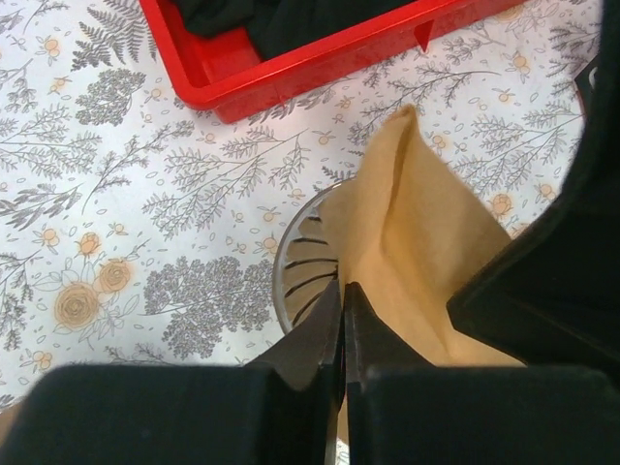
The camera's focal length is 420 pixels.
Which is nearer in depth, the point at (464, 225) or the point at (495, 43)? Return JSON. Answer: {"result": "point at (464, 225)"}
Which has the lower depth value, the point at (257, 109) or the point at (516, 293)? Return JSON. Answer: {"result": "point at (516, 293)"}
Farther one, the point at (617, 133) or the point at (209, 207)? Return JSON. Answer: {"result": "point at (209, 207)"}
Could you estimate how far the point at (134, 345) is from the camera? Use centimeters. Return JSON. Answer: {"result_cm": 37.4}
Judging from the image, how far is the point at (516, 293) from the point at (617, 133)? Use centimeters. Return JSON. Answer: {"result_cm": 5.7}
